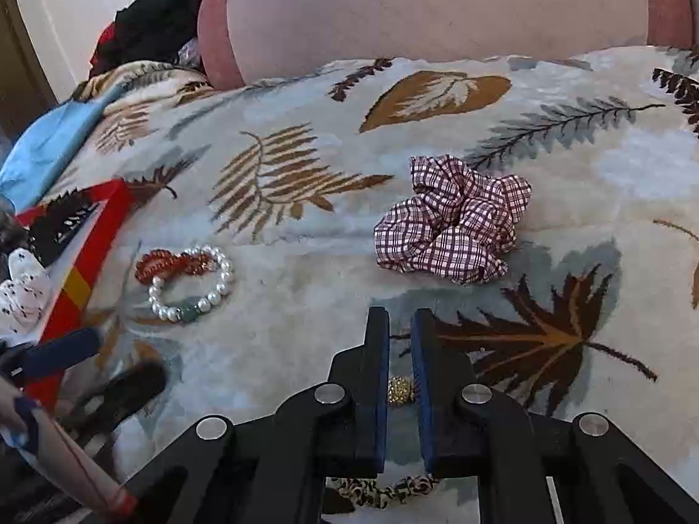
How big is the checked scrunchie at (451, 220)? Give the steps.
True size: about 7.3 cm
Edges: (395, 205), (516, 241)
Size in pixels = sqrt((516 - 395)^2 + (241 - 205)^2) = 126 px
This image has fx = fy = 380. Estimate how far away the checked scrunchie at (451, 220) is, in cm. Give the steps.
Distance from the camera = focal length * true size / size in pixels = 380 * 7.3 / 126 = 22.0 cm
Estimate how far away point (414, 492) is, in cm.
13.1
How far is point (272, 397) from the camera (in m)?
0.174
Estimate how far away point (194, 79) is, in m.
0.566
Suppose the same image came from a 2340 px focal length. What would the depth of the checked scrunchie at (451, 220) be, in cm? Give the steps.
Distance from the camera = focal length * true size / size in pixels = 2340 * 7.3 / 126 = 135.6 cm
